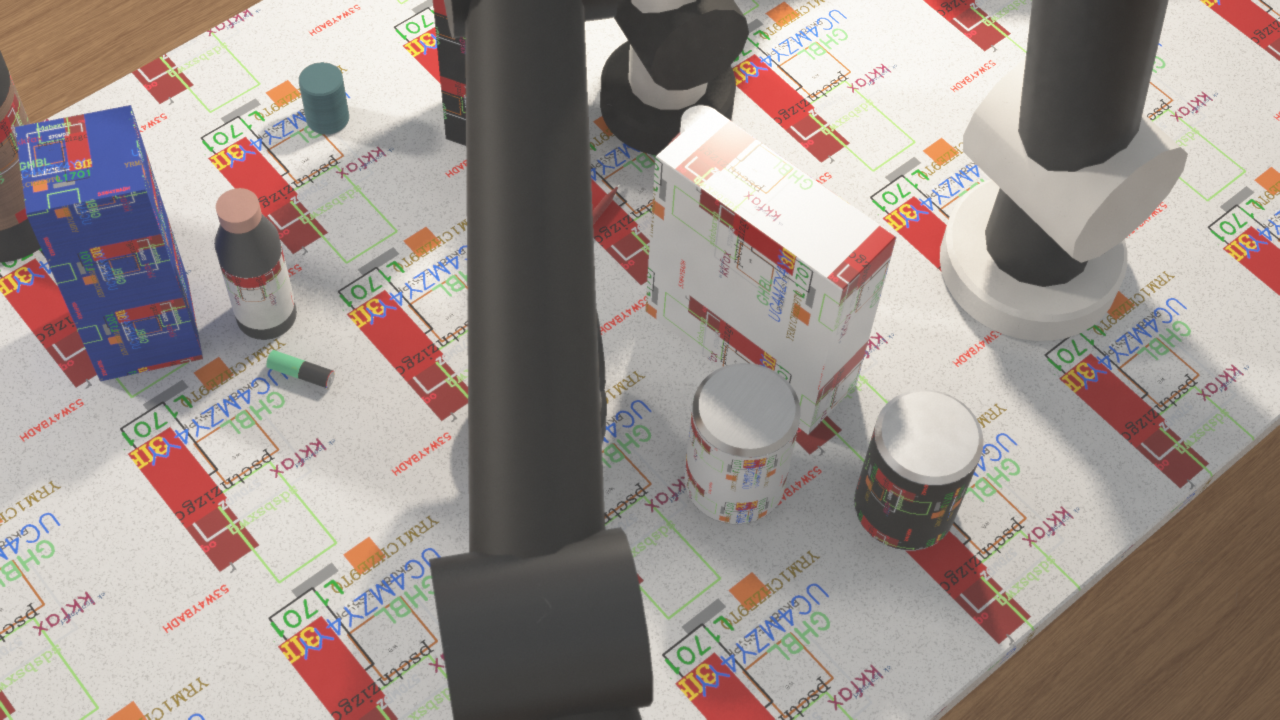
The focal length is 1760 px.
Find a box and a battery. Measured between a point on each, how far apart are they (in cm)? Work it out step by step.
Box: at (108, 241), depth ≈ 118.3 cm
Battery: at (300, 369), depth ≈ 131.3 cm
Difference across the image ≈ 13.5 cm
Depth difference = 131.3 - 118.3 = 13.0 cm
Total distance = sqrt(difference across the image^2 + depth difference^2) = sqrt(13.5^2 + 13.0^2) = 18.7 cm
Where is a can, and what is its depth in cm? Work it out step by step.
Location: (740, 442)
Edges: (689, 433), (791, 454)
Apparent size = sqrt((791 - 689)^2 + (454 - 433)^2) = 104 px
True size ≈ 7.1 cm
Distance from the camera = focal length * true size / apparent size = 1760 * 7.1 / 104 = 120.2 cm
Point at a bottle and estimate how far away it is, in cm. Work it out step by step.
Location: (253, 267)
Edges: (222, 271), (283, 256)
Apparent size = sqrt((283 - 222)^2 + (271 - 256)^2) = 63 px
True size ≈ 4.5 cm
Distance from the camera = focal length * true size / apparent size = 1760 * 4.5 / 63 = 125.7 cm
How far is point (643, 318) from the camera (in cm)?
136.4
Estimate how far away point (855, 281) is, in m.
1.161
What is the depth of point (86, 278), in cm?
121.0
